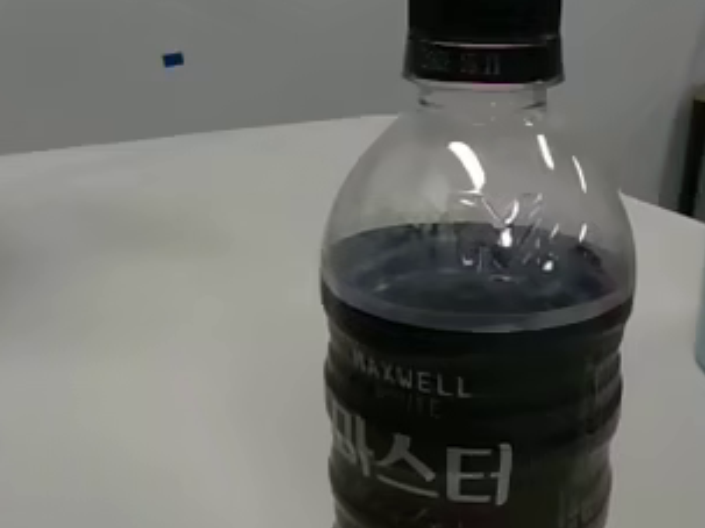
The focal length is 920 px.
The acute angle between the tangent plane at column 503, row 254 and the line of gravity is 39°.
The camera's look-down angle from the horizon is 20°.
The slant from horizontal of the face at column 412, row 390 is 90°.
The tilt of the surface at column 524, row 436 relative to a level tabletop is 88°.
